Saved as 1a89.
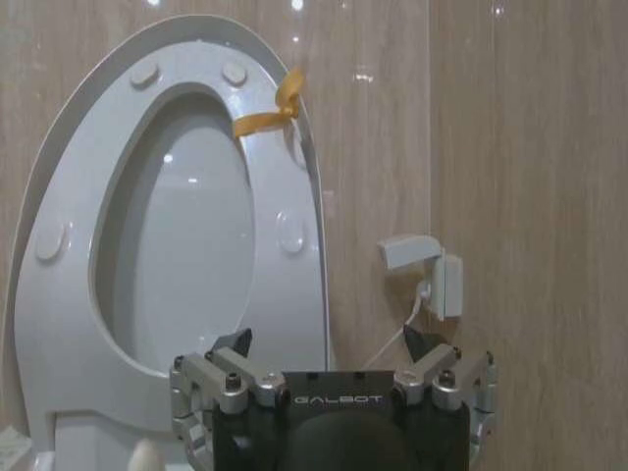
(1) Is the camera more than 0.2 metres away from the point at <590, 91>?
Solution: Yes
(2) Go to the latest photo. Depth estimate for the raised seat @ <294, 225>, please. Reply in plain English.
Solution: Approximately 0.397 metres.
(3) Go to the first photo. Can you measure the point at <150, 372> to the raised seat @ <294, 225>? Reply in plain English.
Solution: ~0.220 metres
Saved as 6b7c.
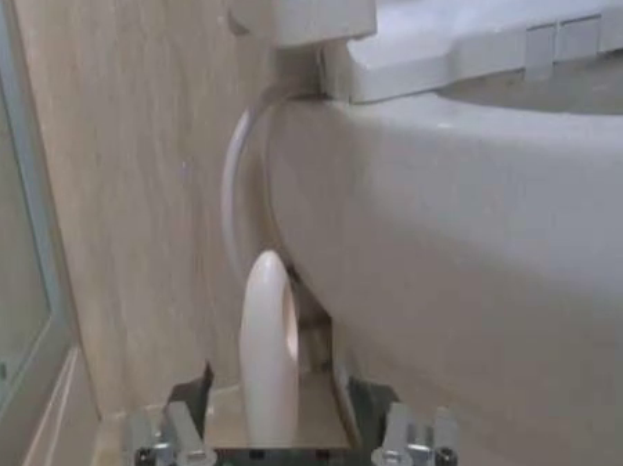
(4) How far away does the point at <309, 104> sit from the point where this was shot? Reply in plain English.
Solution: 0.440 metres.
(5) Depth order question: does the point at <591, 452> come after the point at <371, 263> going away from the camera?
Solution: No
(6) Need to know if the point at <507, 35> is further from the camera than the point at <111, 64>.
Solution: No
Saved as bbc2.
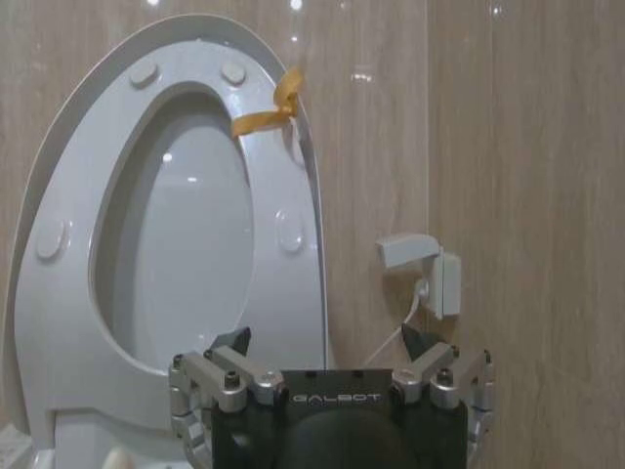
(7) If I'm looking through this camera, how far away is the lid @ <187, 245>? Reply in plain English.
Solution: Close to 0.456 metres.
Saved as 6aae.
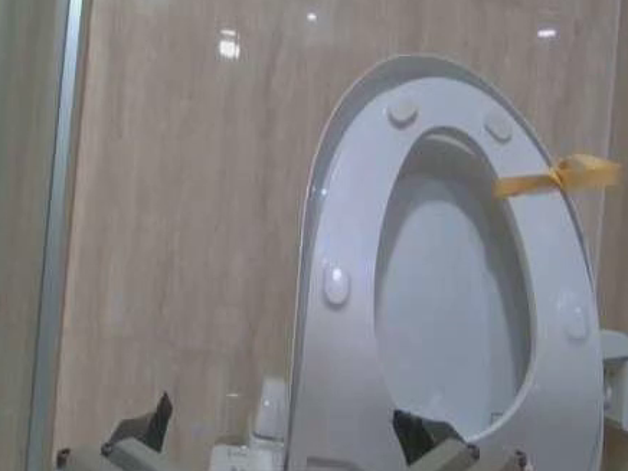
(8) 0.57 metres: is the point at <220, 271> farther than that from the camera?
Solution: Yes
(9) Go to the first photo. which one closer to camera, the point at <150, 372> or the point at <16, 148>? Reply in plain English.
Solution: The point at <150, 372> is in front.
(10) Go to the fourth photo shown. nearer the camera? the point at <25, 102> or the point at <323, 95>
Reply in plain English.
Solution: That would be the point at <25, 102>.
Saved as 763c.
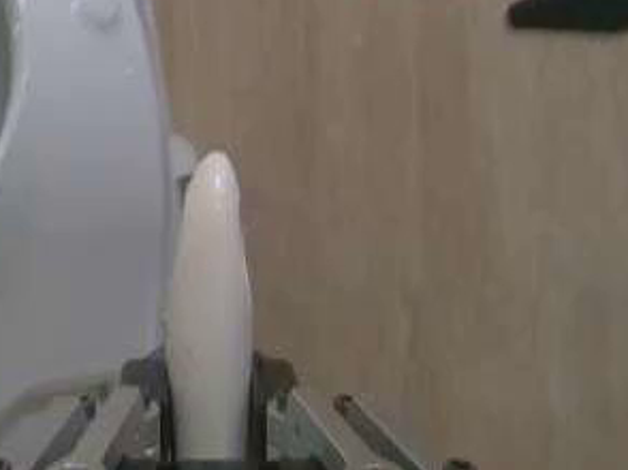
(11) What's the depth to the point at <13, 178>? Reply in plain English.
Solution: It's 0.298 metres away.
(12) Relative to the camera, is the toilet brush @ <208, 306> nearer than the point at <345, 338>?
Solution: Yes
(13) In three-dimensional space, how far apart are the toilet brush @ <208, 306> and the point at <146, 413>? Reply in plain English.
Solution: Roughly 0.027 metres in a straight line.
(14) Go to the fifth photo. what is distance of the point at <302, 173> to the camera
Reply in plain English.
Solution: About 0.670 metres.
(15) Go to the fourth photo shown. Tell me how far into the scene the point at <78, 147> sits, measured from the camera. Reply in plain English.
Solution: Roughly 0.814 metres from the viewpoint.
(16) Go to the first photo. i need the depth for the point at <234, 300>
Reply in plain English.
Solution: Its depth is about 0.446 metres.
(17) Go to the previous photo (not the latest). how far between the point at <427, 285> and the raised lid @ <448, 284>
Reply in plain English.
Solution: 0.031 metres or so.
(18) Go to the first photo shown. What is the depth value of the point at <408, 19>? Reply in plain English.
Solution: The camera is 0.750 metres from the point at <408, 19>.
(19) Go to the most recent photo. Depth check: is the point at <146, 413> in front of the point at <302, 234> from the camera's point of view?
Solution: Yes
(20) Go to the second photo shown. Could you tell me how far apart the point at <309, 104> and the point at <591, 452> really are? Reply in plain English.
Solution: That's roughly 0.303 metres.
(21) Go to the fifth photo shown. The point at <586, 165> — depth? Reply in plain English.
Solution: Estimated at 0.521 metres.
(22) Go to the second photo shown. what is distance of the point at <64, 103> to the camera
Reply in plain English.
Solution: It's about 0.600 metres away.
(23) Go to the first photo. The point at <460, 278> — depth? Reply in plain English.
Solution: The point at <460, 278> sits about 0.620 metres away.
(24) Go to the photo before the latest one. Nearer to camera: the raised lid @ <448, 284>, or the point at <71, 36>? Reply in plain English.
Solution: The raised lid @ <448, 284>, it seems.
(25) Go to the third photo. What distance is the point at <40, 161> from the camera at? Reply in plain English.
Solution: Its depth is about 0.426 metres.
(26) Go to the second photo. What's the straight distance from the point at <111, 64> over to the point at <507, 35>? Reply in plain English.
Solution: approx 0.500 metres
